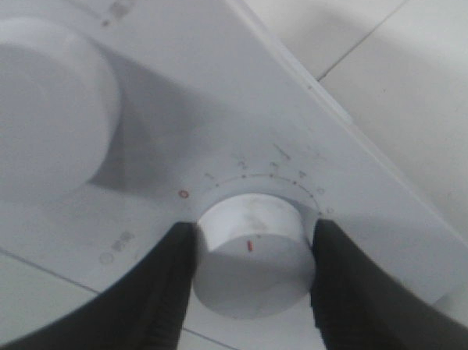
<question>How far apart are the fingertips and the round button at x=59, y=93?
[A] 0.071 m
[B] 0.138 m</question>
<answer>A</answer>
